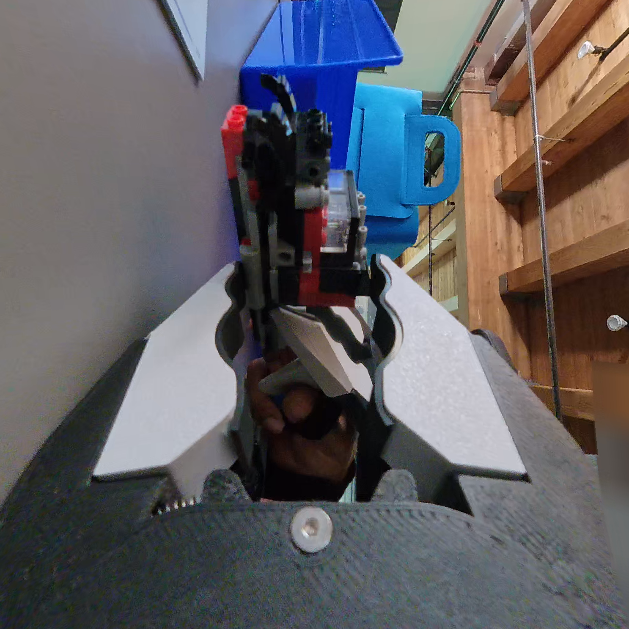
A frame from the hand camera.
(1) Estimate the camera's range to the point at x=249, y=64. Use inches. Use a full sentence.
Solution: The depth of the point at x=249, y=64 is 8.3 inches.
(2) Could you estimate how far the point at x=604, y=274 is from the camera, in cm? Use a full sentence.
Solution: The point at x=604, y=274 is at a depth of 293.5 centimetres.
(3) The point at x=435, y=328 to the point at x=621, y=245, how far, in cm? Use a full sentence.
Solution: distance from the point at x=435, y=328 to the point at x=621, y=245 is roughly 324.7 centimetres
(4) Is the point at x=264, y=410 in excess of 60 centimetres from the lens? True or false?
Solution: False
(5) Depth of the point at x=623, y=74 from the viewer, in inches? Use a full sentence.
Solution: In this image, the depth of the point at x=623, y=74 is roughly 96.9 inches.
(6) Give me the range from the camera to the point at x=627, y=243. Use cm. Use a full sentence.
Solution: The distance between the lens and the point at x=627, y=243 is 241.7 centimetres.
